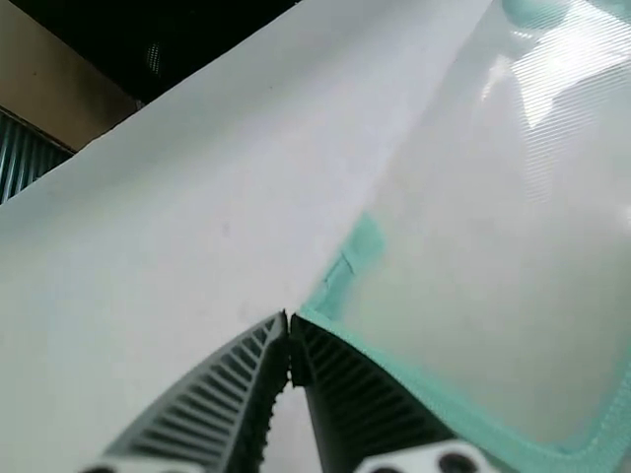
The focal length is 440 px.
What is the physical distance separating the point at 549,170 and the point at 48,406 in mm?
305

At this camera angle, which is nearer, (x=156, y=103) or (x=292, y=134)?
(x=292, y=134)

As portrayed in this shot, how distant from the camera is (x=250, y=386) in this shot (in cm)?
10.0

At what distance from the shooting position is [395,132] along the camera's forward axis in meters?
0.26

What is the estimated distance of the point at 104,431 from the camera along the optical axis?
24.1cm

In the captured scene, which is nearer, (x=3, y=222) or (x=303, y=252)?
(x=303, y=252)

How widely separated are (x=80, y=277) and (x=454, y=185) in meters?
0.26

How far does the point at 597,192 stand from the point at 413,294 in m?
0.09

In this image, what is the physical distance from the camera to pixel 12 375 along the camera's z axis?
0.30 m

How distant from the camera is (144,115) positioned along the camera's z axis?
0.39m

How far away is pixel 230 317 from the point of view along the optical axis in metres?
0.24

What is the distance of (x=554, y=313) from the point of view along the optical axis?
177mm

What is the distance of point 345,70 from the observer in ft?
1.00

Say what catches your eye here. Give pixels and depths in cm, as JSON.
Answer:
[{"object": "pouch", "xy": [493, 247], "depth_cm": 20.0}]

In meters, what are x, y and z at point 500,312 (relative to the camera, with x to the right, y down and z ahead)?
(0.076, 0.031, 0.185)

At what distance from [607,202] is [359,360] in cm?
14.5

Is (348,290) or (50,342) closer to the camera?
(348,290)

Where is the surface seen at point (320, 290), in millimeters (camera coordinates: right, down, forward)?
(2, 26, 225)
